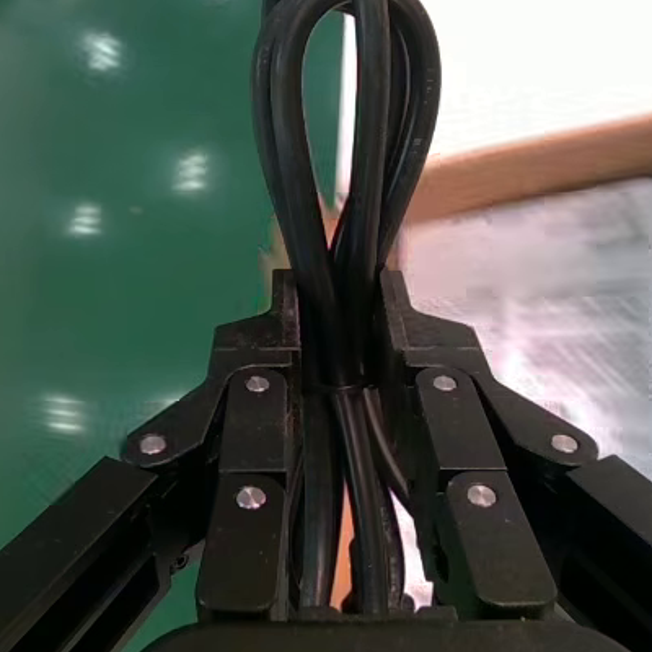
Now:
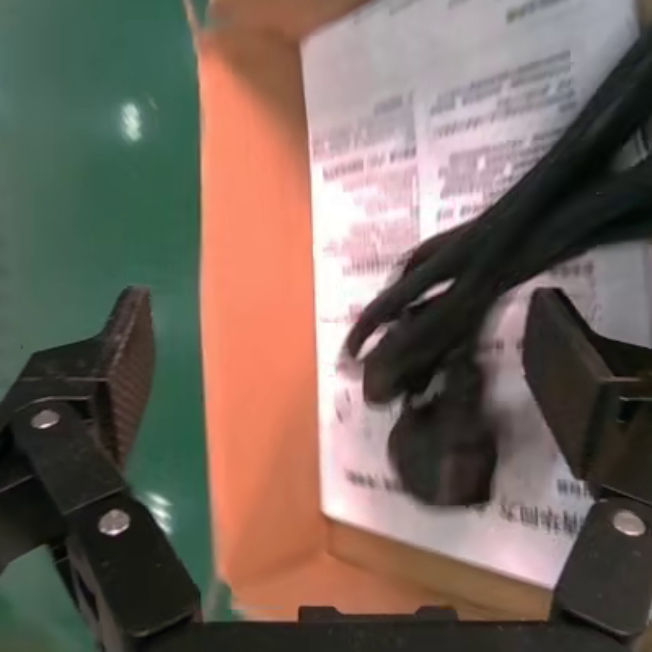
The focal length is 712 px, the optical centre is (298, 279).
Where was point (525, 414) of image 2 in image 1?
hidden
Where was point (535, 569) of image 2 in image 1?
hidden
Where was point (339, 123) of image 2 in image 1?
[434, 297]
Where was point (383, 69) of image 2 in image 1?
[477, 263]
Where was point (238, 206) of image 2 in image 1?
hidden
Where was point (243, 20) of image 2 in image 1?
hidden
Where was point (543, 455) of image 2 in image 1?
hidden
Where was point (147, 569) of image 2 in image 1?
on the gripper
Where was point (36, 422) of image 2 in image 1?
on the gripper
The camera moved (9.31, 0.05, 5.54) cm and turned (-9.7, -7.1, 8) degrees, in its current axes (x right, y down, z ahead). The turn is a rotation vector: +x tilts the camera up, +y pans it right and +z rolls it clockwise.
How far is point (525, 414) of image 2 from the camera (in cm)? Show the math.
Same point in image 1: hidden, so can't triangulate
Estimated depth ≈ 22.8 cm
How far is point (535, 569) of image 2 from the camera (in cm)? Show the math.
Same point in image 1: hidden, so can't triangulate
Estimated depth ≈ 22.7 cm
